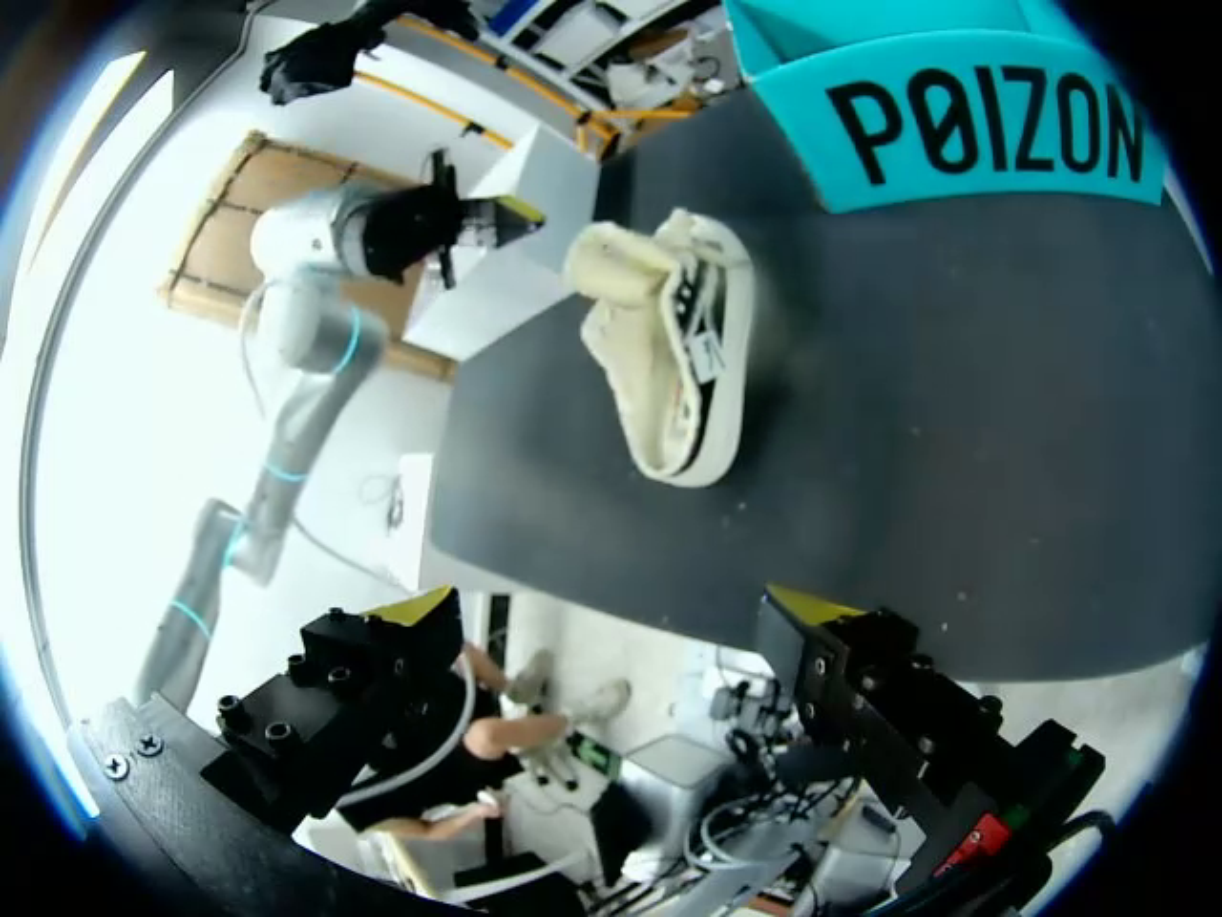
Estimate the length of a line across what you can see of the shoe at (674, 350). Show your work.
True size: about 12.2 cm
Opposite edges: (600, 363), (749, 338)
Size in the image = sqrt((749 - 600)^2 + (363 - 338)^2) = 151 px
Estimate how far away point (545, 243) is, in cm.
48.2
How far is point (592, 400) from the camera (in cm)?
45.4
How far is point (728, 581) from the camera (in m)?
0.292
